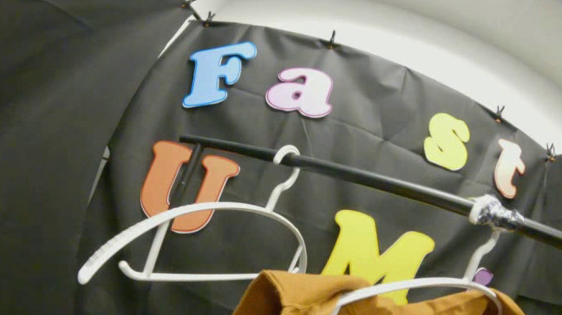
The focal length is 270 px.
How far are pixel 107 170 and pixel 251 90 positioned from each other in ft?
1.92

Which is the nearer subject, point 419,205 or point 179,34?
point 419,205

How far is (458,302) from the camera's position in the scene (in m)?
0.18

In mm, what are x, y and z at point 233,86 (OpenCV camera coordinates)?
(-159, -285, 873)

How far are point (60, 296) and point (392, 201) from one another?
1143 mm

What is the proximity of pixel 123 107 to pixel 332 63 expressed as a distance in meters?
0.75

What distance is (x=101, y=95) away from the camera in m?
0.69

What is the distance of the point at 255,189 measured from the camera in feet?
2.43

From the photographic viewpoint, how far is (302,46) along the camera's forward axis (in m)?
0.94

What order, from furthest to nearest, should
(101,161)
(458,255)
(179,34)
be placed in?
1. (179,34)
2. (101,161)
3. (458,255)

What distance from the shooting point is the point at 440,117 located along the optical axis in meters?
0.79

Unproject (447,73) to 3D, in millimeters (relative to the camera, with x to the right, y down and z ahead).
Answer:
(763, -504, 1001)

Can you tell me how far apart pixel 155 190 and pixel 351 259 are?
0.63 meters

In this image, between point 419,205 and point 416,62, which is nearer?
point 419,205

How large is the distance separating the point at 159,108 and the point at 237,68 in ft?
1.03

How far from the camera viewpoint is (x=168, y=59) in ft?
2.98

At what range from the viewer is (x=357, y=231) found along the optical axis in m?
0.65

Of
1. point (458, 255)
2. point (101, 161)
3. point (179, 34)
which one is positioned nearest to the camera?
point (458, 255)

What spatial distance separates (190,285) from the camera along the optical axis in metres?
0.64

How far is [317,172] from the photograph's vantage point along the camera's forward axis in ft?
0.90

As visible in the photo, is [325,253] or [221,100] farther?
[221,100]

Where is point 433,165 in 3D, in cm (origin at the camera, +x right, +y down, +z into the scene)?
(48.1, 0.3, 73.2)

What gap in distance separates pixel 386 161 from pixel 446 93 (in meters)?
0.45
